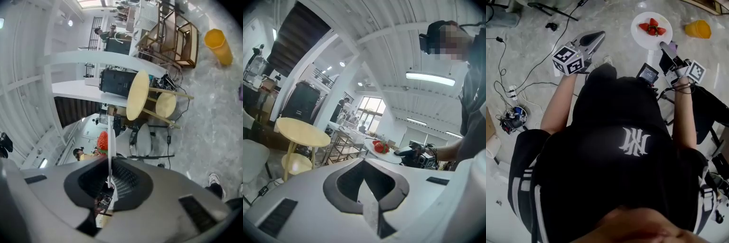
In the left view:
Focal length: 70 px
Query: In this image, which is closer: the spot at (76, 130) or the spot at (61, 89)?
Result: The spot at (61, 89)
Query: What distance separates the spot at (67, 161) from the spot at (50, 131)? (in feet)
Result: 5.5 feet
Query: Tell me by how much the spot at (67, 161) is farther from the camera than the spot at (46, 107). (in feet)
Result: 3.6 feet
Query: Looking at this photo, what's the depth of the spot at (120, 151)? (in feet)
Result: 3.5 feet
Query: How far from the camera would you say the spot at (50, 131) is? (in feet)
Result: 5.2 feet
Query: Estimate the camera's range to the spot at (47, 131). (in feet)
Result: 5.0 feet
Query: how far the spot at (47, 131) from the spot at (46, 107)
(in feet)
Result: 2.5 feet
